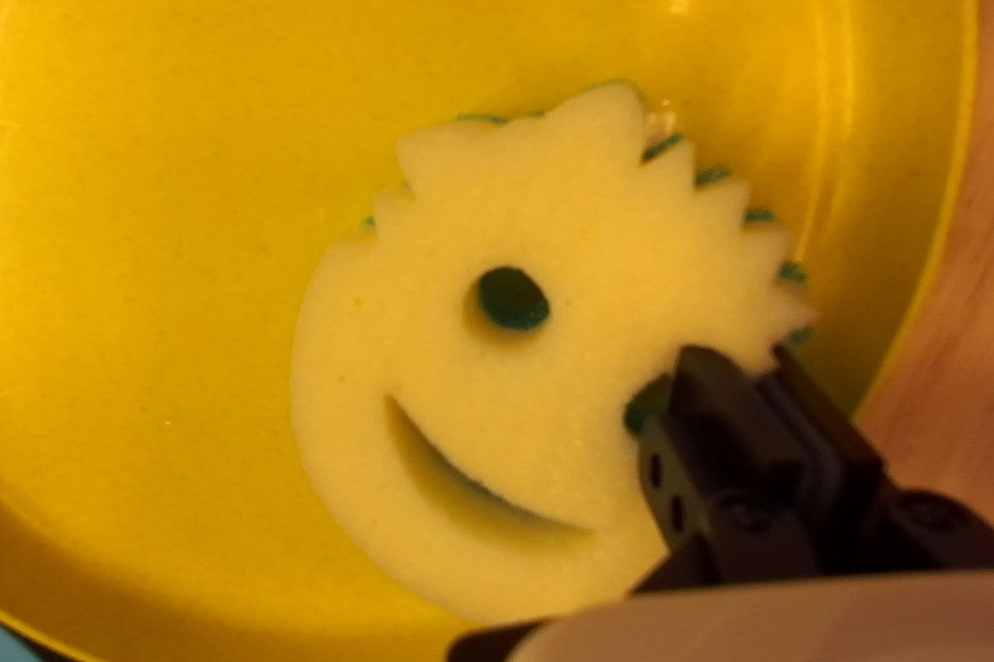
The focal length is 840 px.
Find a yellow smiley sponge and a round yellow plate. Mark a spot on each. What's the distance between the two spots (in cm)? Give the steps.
Yellow smiley sponge: pixel (554, 262), depth ≈ 15.0 cm
Round yellow plate: pixel (25, 191), depth ≈ 18.6 cm
Difference in the image plane ≈ 11.2 cm
Depth difference = 18.6 − 15.0 = 3.6 cm
Distance = √(difference in the image plane² + depth difference²) = √(11.2² + 3.6²) = 11.8 cm
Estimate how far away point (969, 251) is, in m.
0.194
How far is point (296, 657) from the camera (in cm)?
22.1
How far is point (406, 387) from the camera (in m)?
0.162
